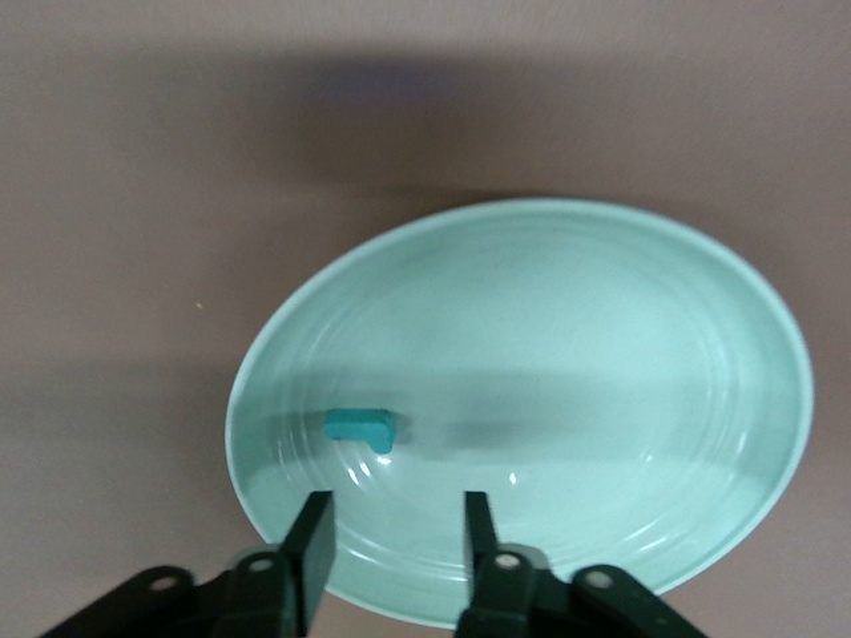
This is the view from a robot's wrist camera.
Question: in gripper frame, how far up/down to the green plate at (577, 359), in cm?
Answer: 4.8 cm up

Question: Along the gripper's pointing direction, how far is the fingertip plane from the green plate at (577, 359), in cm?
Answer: 2.3 cm

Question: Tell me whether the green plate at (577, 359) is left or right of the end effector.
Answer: right

